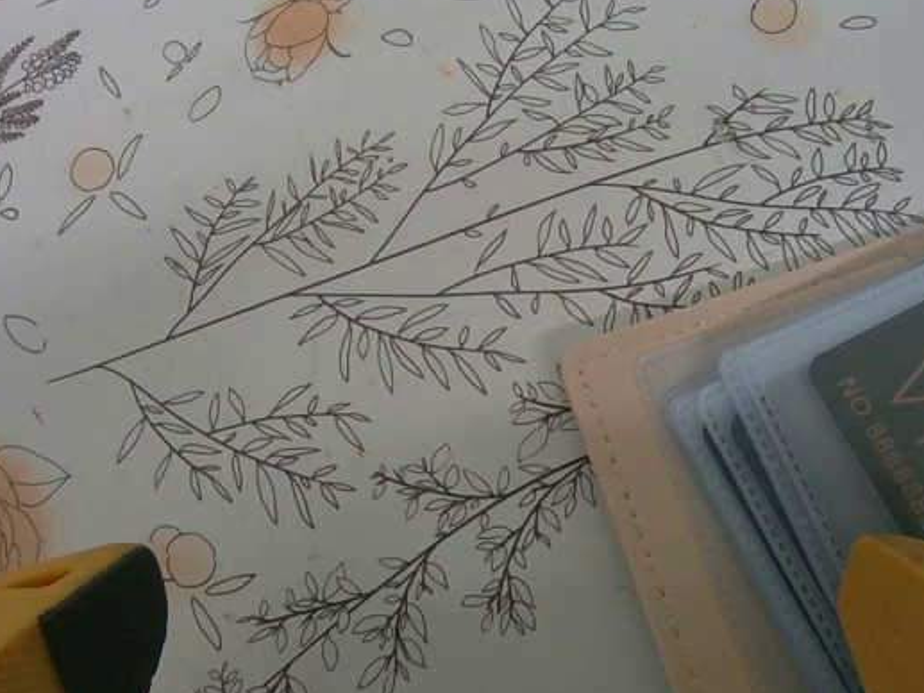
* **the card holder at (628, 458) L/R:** right
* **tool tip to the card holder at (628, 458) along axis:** 2.4 centimeters
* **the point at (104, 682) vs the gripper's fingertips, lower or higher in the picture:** lower
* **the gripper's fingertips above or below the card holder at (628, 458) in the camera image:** below
